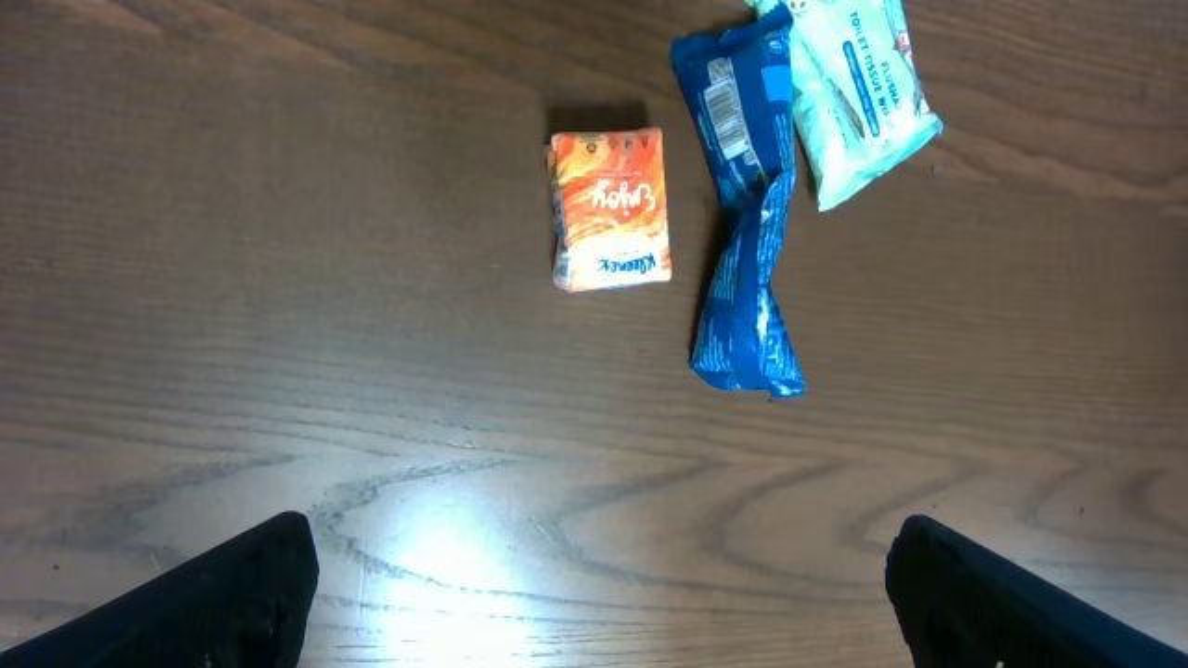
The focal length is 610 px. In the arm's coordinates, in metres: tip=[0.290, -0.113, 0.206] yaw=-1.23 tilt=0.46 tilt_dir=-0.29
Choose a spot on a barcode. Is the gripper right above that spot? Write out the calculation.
Barcode: at (724, 104)
Where the gripper would land: (475, 363)
Gap right in the picture ≈ 0.116 m
Gap up in the picture ≈ 0.127 m
Picture right, in the arm's axes = (cos(yaw), sin(yaw)) = (cos(-1.23), sin(-1.23)) = (0.334, -0.942)
Picture up, in the arm's axes = (-sin(yaw), cos(yaw)) = (0.942, 0.334)
Move = gap right × picture right + gap up × picture up = 0.116 × (0.334, -0.942) + 0.127 × (0.942, 0.334) = (0.158, -0.067) m
Goal = tip + move = (0.290, -0.113) + (0.158, -0.067) = (0.448, -0.180) m
Length of the move = √(0.158² + (-0.067)²) = 0.172 m
Lined up (within 0.02 m)? 0.172 ≥ 0.02, so no
